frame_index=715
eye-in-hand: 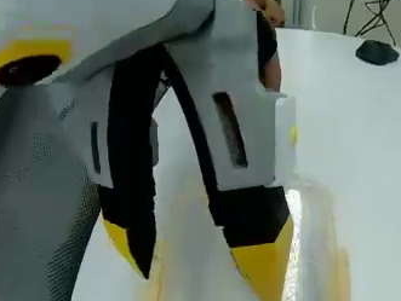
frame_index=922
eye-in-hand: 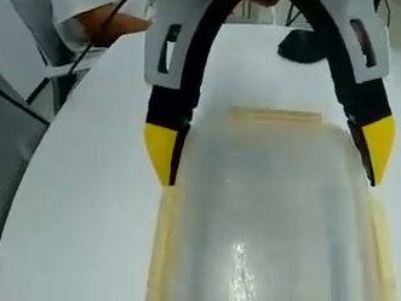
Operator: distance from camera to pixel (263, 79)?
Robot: 30.8 centimeters
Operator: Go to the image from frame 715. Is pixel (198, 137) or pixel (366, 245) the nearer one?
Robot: Pixel (198, 137)
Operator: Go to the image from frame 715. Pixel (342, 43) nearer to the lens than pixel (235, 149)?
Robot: No
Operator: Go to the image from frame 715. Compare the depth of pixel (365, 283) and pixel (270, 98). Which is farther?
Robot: Pixel (365, 283)
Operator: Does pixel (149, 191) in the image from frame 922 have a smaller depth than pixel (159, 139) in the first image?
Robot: Yes
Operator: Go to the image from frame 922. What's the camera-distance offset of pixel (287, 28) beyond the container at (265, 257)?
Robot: 27.0 centimeters
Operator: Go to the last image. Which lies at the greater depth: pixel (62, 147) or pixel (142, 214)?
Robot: Pixel (62, 147)
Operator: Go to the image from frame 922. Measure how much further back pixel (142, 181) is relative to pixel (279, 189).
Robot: 6.7 centimeters
